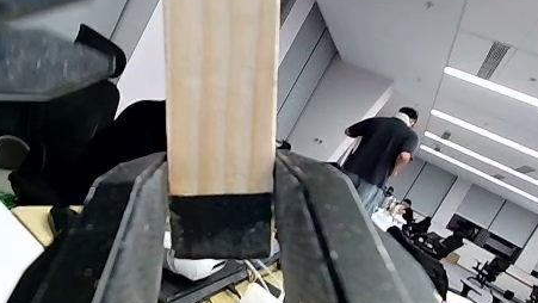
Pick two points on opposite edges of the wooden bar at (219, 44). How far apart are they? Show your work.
True size ≈ 2.8 cm
Edge pixels: (165, 44), (277, 44)
Apparent size = 277 - 165 = 112 px
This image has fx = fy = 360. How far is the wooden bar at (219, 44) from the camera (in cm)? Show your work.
Distance = focal length * true size / apparent size = 360 * 2.8 / 112 = 9.0 cm
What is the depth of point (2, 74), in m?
0.142
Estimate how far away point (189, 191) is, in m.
0.097
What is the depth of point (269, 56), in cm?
9.2
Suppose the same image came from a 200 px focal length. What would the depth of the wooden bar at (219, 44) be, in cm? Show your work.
Distance = focal length * true size / apparent size = 200 * 2.8 / 112 = 5.0 cm
